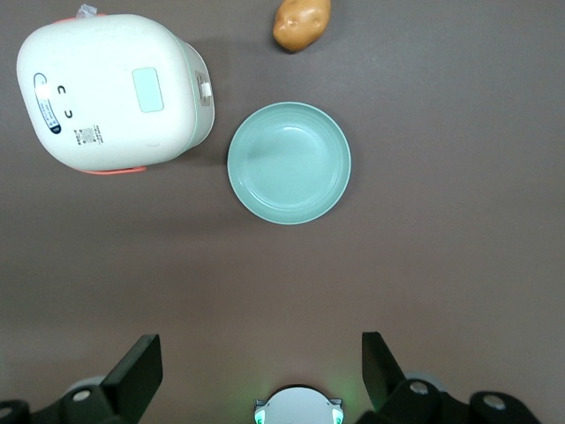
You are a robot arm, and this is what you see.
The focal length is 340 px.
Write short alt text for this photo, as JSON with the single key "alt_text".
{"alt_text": "Top-down view of a white appliance, a pale green plate and a potato on a grey-brown surface, with black gripper fingers at the bottom edge."}
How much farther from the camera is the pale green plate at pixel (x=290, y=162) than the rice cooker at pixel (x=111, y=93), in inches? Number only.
8.0
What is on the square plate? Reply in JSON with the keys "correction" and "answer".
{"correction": "The plate is round, not square.", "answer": "Nothing, the plate is empty."}
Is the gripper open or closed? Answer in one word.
Open
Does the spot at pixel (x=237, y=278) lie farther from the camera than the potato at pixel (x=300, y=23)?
yes
